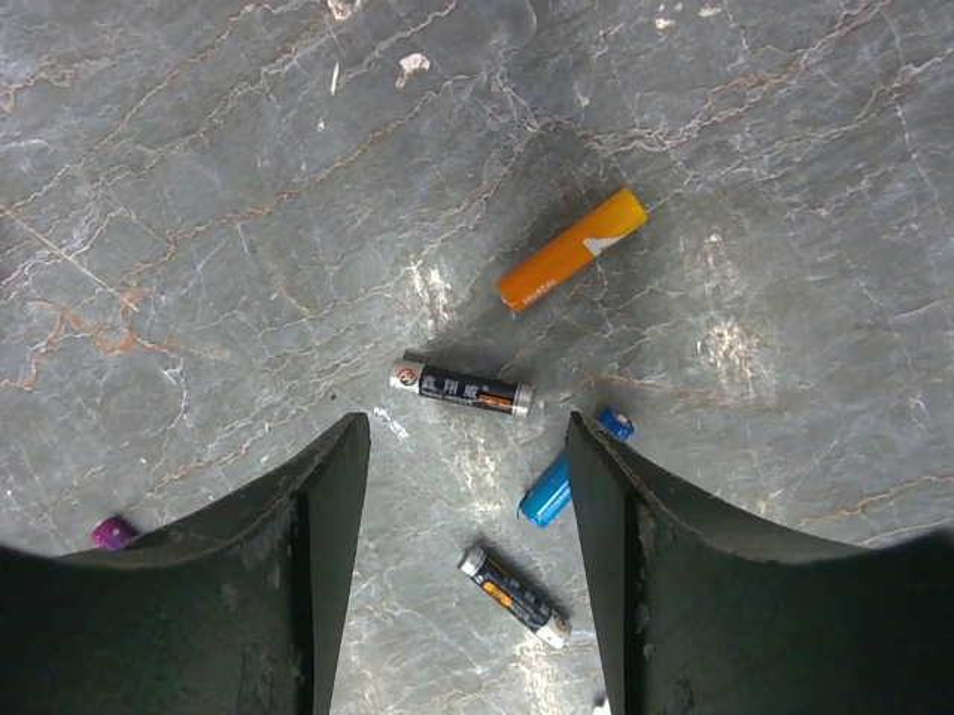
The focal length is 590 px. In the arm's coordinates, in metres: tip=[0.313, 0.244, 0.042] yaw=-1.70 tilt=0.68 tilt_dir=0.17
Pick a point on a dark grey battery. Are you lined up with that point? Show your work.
Dark grey battery: pixel (485, 393)
Going straight down, the gripper lands at: (483, 402)
Gap right in the picture ≈ 0.001 m
Gap up in the picture ≈ 0.003 m
Picture right, in the arm's axes = (cos(yaw), sin(yaw)) = (cos(-1.70), sin(-1.70)) = (-0.129, -0.992)
Picture up, in the arm's axes = (-sin(yaw), cos(yaw)) = (0.992, -0.129)
Move = gap right × picture right + gap up × picture up = 0.001 × (-0.129, -0.992) + 0.003 × (0.992, -0.129) = (0.003, -0.001) m
New position = tip + move = (0.313, 0.244) + (0.003, -0.001) = (0.316, 0.243) m
Distance to move = √(0.003² + (-0.001)²) = 0.003 m
Lined up (within 0.02 m)? 0.003 < 0.02, so yes
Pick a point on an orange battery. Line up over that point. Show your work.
Orange battery: pixel (620, 215)
Going straight down, the gripper lands at: (483, 402)
Gap right in the picture ≈ 0.036 m
Gap up in the picture ≈ 0.053 m
Picture right, in the arm's axes = (cos(yaw), sin(yaw)) = (cos(-1.70), sin(-1.70)) = (-0.129, -0.992)
Picture up, in the arm's axes = (-sin(yaw), cos(yaw)) = (0.992, -0.129)
Move = gap right × picture right + gap up × picture up = 0.036 × (-0.129, -0.992) + 0.053 × (0.992, -0.129) = (0.048, -0.043) m
New position = tip + move = (0.313, 0.244) + (0.048, -0.043) = (0.361, 0.201) m
Distance to move = √(0.048² + (-0.043)²) = 0.064 m
Lined up to begin with (within 0.02 m)? 0.064 ≥ 0.02, so no
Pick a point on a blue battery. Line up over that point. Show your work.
Blue battery: pixel (547, 498)
Going straight down, the gripper lands at: (483, 402)
Gap right in the picture ≈ 0.020 m
Gap up in the picture ≈ -0.029 m
Picture right, in the arm's axes = (cos(yaw), sin(yaw)) = (cos(-1.70), sin(-1.70)) = (-0.129, -0.992)
Picture up, in the arm's axes = (-sin(yaw), cos(yaw)) = (0.992, -0.129)
Move = gap right × picture right + gap up × picture up = 0.020 × (-0.129, -0.992) + (-0.029) × (0.992, -0.129) = (-0.031, -0.016) m
New position = tip + move = (0.313, 0.244) + (-0.031, -0.016) = (0.282, 0.228) m
Distance to move = √((-0.031)² + (-0.016)²) = 0.035 m
Lined up to begin with (within 0.02 m)? 0.035 ≥ 0.02, so no
